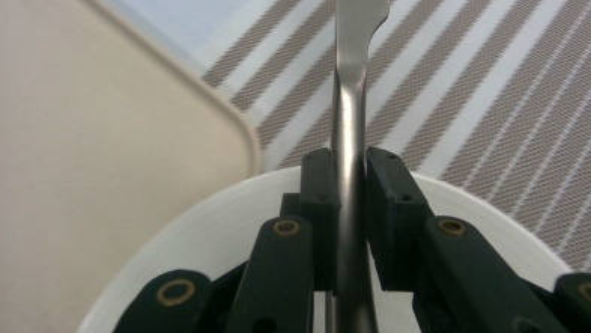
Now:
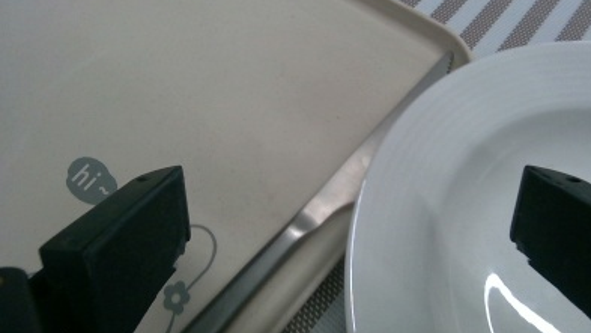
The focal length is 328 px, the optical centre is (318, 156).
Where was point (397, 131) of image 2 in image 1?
[119, 285]
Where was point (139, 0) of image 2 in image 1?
out of view
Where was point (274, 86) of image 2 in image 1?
[66, 182]
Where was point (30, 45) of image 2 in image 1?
out of view
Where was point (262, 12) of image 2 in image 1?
[66, 84]
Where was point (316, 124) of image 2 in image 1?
[102, 228]
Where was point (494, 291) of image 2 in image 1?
out of view
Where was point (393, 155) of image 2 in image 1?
[110, 313]
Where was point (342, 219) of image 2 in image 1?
out of view
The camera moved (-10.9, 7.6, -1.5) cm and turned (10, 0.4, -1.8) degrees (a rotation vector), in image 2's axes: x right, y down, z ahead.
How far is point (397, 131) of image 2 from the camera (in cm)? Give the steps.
Same point in image 1: (119, 285)
Lens distortion: small
Corrected for the turn = (119, 285) rotated by (-10, -0.4, 1.8) degrees = (93, 350)
Parallax in x = 93 - 397 = -304 px
Pixels from centre = 93 - 318 = -225 px
Depth = (focal length * move right - pixels from centre * move ahead) / parallax = (328 * (-10.9) - (-225) * (-1.5)) / (-304) = (-3575.2 - 337.5) / (-304) = -3912.7 / (-304) = 12.9 cm
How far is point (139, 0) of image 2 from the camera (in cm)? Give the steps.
Same point in image 1: out of view, so can't triangulate
Estimated depth ~ 21.0 cm
